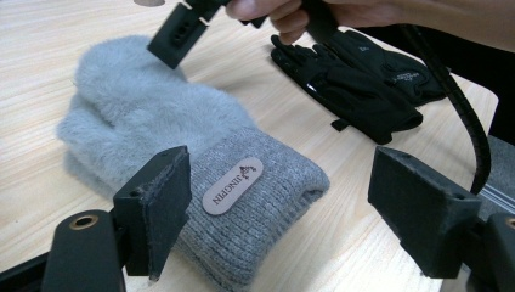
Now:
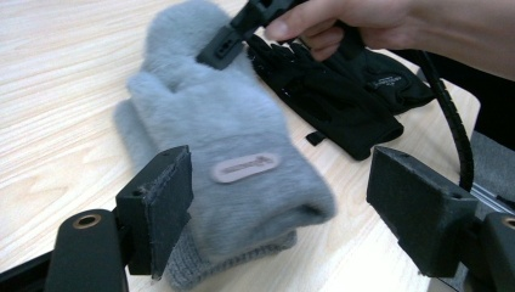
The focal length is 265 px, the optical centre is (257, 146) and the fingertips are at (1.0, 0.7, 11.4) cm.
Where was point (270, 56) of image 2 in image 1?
[295, 55]
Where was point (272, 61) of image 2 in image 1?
[297, 59]
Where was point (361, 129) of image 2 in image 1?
[382, 117]
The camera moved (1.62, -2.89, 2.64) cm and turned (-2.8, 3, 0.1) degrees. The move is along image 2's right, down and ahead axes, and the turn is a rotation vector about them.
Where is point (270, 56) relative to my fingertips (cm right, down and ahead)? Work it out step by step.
Match in image 1: (295, 55)
Lens distortion: small
Corrected for the turn = (295, 55) rotated by (2.8, -3, -0.1) degrees = (281, 41)
Shift in y = 41 − 56 = -15 px
Pixels from centre = 41 − 146 = -105 px
Depth = (focal length × move down − pixels from centre × move ahead) / shift = (265 × (-2.89) − (-105) × 2.64) / (-15) = (-765.85 − (-277.2)) / (-15) = -488.65 / (-15) = 32.6 cm
Right of the camera = (x − centre x) × depth / focal length = (270 − 257) × 32.6 / 265 = 1.6 cm
Down from the camera = (y − centre y) × depth / focal length = (56 − 146) × 32.6 / 265 = -11.1 cm
Offset = (right, down, depth) − fingertips = (1.6, -11.1, 32.6) − (1.0, 0.7, 11.4) = (0.6, -11.8, 21.2) cm
Is that point where the fingertips would close? no
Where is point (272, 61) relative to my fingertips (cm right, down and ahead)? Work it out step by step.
Match in image 1: (297, 59)
Lens distortion: small
Corrected for the turn = (297, 59) rotated by (2.8, -3, -0.1) degrees = (283, 45)
Shift in y = 45 − 61 = -16 px
Pixels from centre = 45 − 146 = -101 px
Depth = (focal length × move down − pixels from centre × move ahead) / shift = (265 × (-2.89) − (-101) × 2.64) / (-16) = (-765.85 − (-266.64)) / (-16) = -499.21 / (-16) = 31.2 cm
Right of the camera = (x − centre x) × depth / focal length = (272 − 257) × 31.2 / 265 = 1.8 cm
Down from the camera = (y − centre y) × depth / focal length = (61 − 146) × 31.2 / 265 = -10.0 cm
Offset = (right, down, depth) − fingertips = (1.8, -10.0, 31.2) − (1.0, 0.7, 11.4) = (0.8, -10.7, 19.8) cm
Is that point where the fingertips would close? no
